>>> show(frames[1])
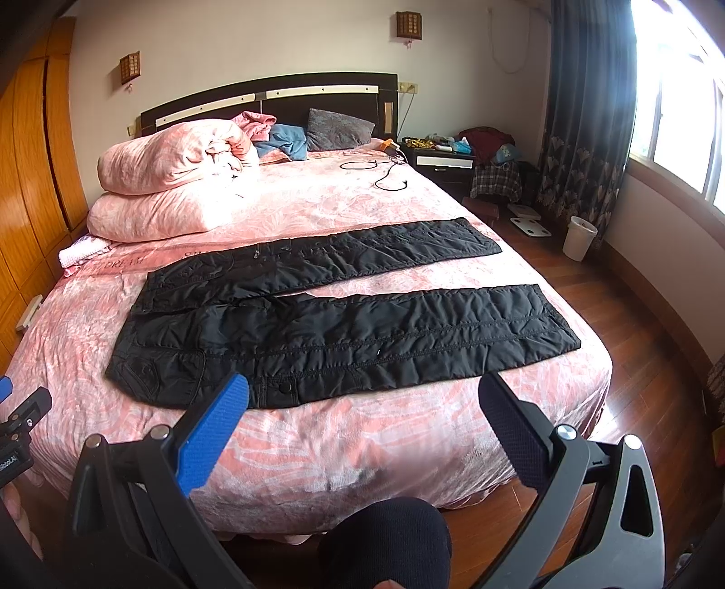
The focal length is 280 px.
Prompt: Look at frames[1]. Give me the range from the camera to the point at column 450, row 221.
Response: ~0.811 m

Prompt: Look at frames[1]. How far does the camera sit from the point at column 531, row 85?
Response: ~1.653 m

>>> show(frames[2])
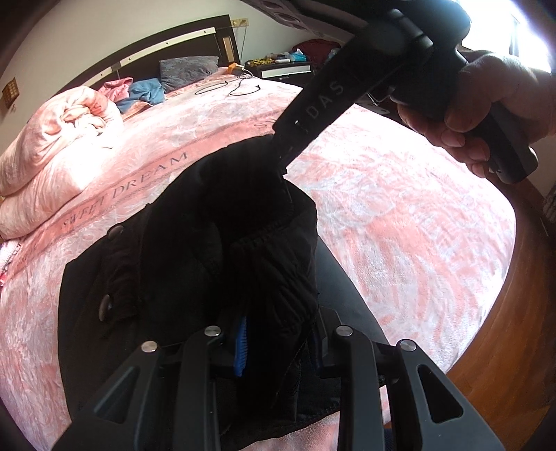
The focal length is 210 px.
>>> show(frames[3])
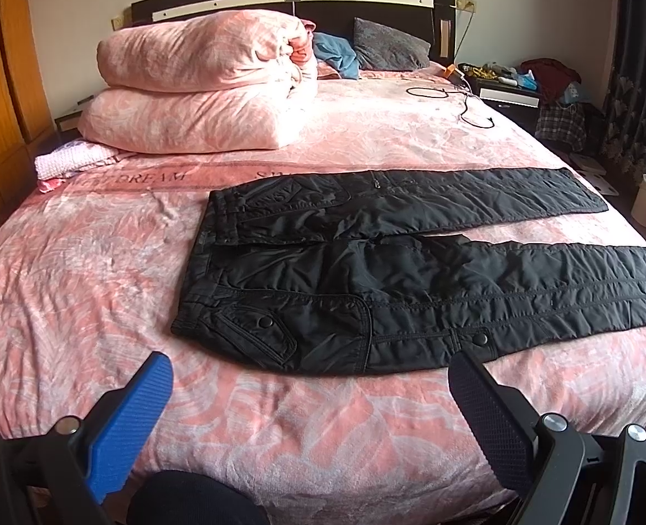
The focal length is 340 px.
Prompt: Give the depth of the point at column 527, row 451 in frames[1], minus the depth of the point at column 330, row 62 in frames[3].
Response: -1.397 m

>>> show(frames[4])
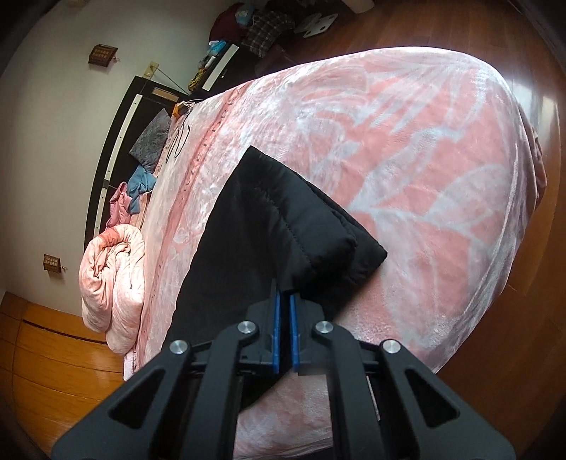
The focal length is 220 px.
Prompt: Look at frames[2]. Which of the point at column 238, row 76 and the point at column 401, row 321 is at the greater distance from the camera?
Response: the point at column 238, row 76

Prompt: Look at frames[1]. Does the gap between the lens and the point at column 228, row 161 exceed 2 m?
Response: no

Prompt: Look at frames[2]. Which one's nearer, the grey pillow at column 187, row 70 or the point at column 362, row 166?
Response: the point at column 362, row 166

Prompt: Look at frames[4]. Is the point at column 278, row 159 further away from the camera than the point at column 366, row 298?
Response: yes

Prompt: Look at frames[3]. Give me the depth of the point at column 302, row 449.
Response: ~0.314 m

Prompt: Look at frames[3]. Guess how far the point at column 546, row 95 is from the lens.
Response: ~1.671 m

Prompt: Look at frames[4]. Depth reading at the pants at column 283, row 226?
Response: ~0.153 m

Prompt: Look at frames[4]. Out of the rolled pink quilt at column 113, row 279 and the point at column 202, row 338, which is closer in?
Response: the point at column 202, row 338

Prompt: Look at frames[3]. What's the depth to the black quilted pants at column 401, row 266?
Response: ~0.478 m

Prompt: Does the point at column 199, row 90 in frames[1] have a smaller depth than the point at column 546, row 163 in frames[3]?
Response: no

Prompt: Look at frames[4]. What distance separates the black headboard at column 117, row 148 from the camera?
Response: ~1.340 m

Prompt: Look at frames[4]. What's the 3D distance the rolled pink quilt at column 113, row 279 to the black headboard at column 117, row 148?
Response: ~1.249 m

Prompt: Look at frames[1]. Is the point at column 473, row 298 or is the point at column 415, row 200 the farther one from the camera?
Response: the point at column 415, row 200

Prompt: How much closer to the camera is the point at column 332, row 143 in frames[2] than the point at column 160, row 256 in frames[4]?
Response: 0.220 m

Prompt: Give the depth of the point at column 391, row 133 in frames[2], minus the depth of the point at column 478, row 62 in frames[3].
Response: -1.416 m

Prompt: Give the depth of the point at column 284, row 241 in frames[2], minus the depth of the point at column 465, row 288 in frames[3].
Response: -0.348 m

